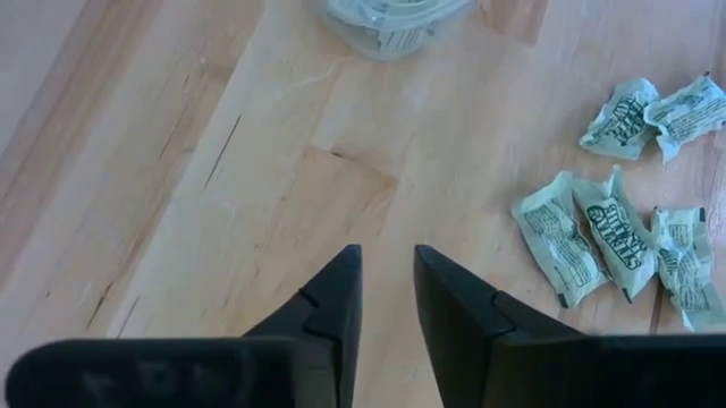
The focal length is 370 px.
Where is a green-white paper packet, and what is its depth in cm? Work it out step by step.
Position in the image: (542, 213)
Edge pixels: (540, 191), (589, 292)
Span in the image = sqrt((589 - 540)^2 + (292 - 191)^2) = 112 px
Actual span: about 4.9 cm
Distance = focal length * actual span / span in the image = 370 * 4.9 / 112 = 16.2 cm
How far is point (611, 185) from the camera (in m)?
0.17
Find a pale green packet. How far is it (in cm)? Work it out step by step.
Position in the image: (624, 239)
Edge pixels: (597, 182), (645, 285)
Span in the image = sqrt((645 - 597)^2 + (285 - 182)^2) = 114 px
Actual span: about 4.9 cm
Distance = focal length * actual span / span in the image = 370 * 4.9 / 114 = 15.9 cm
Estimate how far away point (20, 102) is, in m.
0.16
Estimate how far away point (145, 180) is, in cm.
15.8
